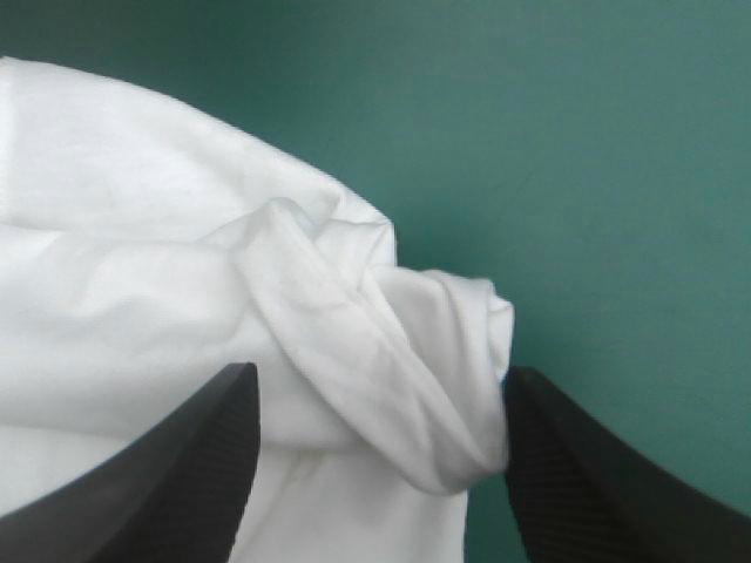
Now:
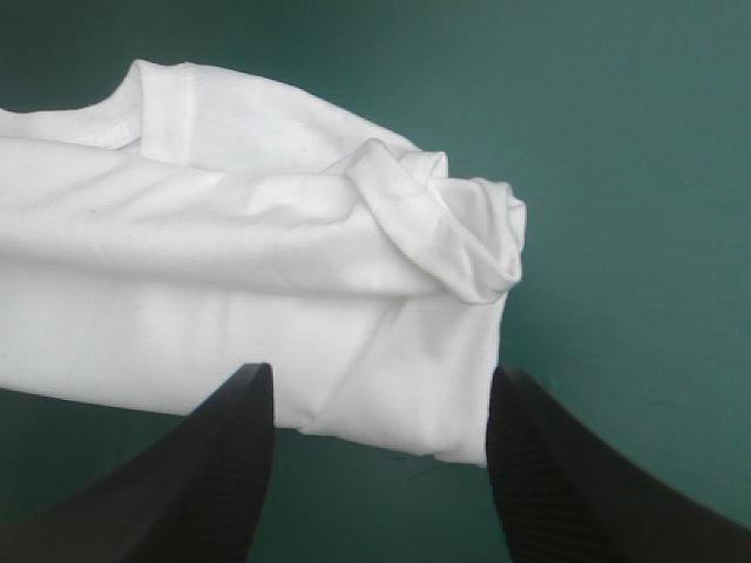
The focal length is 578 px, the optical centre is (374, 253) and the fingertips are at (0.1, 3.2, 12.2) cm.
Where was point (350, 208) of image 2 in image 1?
[237, 318]
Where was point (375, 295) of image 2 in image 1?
[280, 446]
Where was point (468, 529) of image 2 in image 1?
out of view
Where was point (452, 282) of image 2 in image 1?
[398, 455]
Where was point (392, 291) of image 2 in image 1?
[305, 443]
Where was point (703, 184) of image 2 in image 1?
out of view
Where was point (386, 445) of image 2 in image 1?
out of view
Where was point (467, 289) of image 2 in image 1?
[421, 469]
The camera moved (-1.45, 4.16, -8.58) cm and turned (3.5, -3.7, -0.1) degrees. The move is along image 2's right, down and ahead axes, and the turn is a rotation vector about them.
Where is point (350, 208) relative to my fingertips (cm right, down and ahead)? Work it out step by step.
In image 1: (237, 318)
Lens distortion: small
Corrected for the turn = (237, 318) rotated by (-3.5, 3.7, 0.1) degrees = (275, 353)
Shift in y = 353 - 208 = 145 px
Pixels from centre = 353 - 253 = 100 px
Depth = (focal length * move down - pixels from centre * move ahead) / shift = (578 * 4.16 - 100 * (-8.58)) / 145 = (2404.48 - (-858)) / 145 = 3262.48 / 145 = 22.5 cm
Right of the camera = (x - centre x) * depth / focal length = (350 - 374) * 22.5 / 578 = -0.9 cm
Down from the camera = (y - centre y) * depth / focal length = (208 - 253) * 22.5 / 578 = -1.8 cm
Offset = (right, down, depth) - fingertips = (-0.9, -1.8, 22.5) - (0.1, 3.2, 12.2) = (-1.0, -5.0, 10.3) cm
Between the fingers? no
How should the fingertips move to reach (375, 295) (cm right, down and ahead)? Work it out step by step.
In image 1: (280, 446)
Lens distortion: small
Corrected for the turn = (280, 446) rotated by (-3.5, 3.7, 0.1) degrees = (316, 484)
Shift in y = 484 - 295 = 189 px
Pixels from centre = 484 - 253 = 231 px
Depth = (focal length * move down - pixels from centre * move ahead) / shift = (578 * 4.16 - 231 * (-8.58)) / 189 = (2404.48 - (-1981.98)) / 189 = 4386.46 / 189 = 23.2 cm
Right of the camera = (x - centre x) * depth / focal length = (375 - 374) * 23.2 / 578 = 0.0 cm
Down from the camera = (y - centre y) * depth / focal length = (295 - 253) * 23.2 / 578 = 1.7 cm
Offset = (right, down, depth) - fingertips = (0.0, 1.7, 23.2) - (0.1, 3.2, 12.2) = (-0.1, -1.5, 11.0) cm
Between the fingers? no
